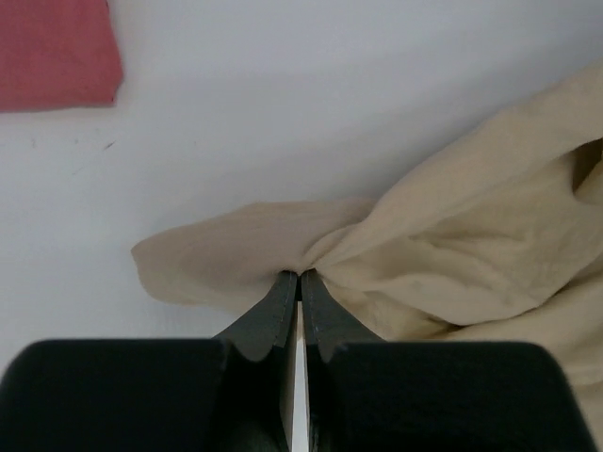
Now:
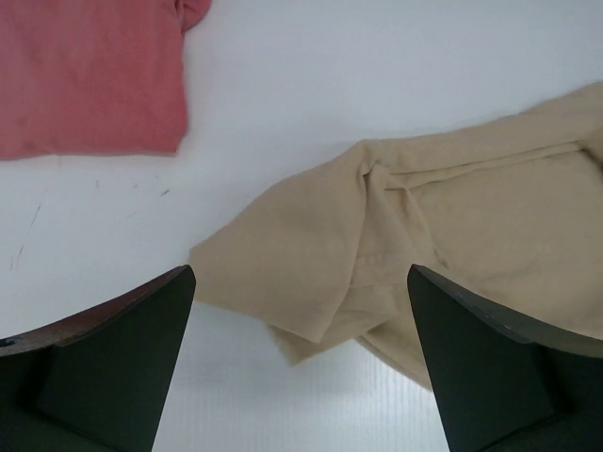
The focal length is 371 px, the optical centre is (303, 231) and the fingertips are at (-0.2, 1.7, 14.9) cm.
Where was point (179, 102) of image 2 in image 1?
[109, 46]
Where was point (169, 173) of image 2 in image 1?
[109, 126]
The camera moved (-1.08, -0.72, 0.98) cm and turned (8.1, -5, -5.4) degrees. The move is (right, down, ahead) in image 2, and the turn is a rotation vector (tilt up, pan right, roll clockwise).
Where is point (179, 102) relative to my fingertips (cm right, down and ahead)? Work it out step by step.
Same point in image 1: (109, 46)
Lens distortion: small
With the camera's turn undone = (109, 46) rotated by (-8.1, 5, 5.4) degrees = (172, 99)
Shift in x = 172 - 179 = -7 px, too small to triangulate
Depth: about 33.7 cm
Right of the camera: about -11.4 cm
Down from the camera: about -11.9 cm
From the fingertips = (right, down, depth) - fingertips = (-11.4, -11.9, 33.7) - (-0.2, 1.7, 14.9) = (-11.2, -13.6, 18.8) cm
Would the fingertips close on that exact spot? no
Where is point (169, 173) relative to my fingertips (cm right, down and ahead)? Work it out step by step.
Same point in image 1: (109, 126)
Lens distortion: small
With the camera's turn undone = (109, 126) rotated by (-8.1, 5, 5.4) degrees = (161, 169)
Shift in x = 161 - 169 = -8 px, too small to triangulate
Depth: about 33.9 cm
Right of the camera = (x - centre x) * depth / focal length = (169 - 303) * 33.9 / 371 = -12.2 cm
Down from the camera = (y - centre y) * depth / focal length = (173 - 231) * 33.9 / 371 = -5.3 cm
From the fingertips = (right, down, depth) - fingertips = (-12.2, -5.3, 33.9) - (-0.2, 1.7, 14.9) = (-12.0, -7.0, 19.0) cm
Would the fingertips close on that exact spot? no
